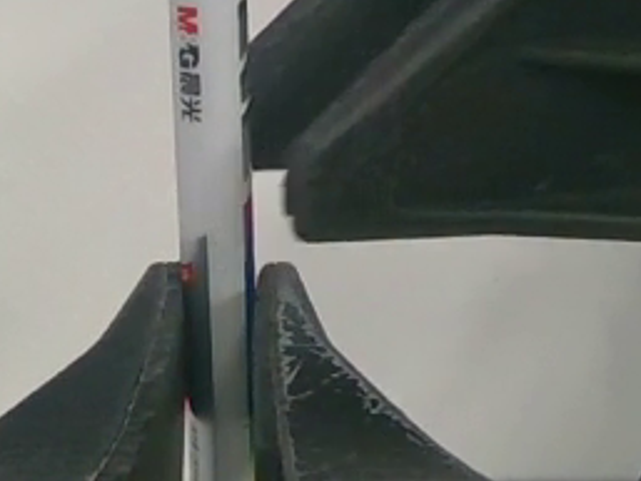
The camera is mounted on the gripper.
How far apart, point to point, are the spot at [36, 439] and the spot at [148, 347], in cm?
2.6
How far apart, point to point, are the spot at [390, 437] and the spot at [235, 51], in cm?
5.5
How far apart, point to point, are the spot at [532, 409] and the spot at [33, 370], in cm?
21.5
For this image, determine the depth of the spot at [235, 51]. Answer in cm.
12.0
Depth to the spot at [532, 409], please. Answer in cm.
42.9
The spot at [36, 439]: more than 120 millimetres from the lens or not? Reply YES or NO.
NO
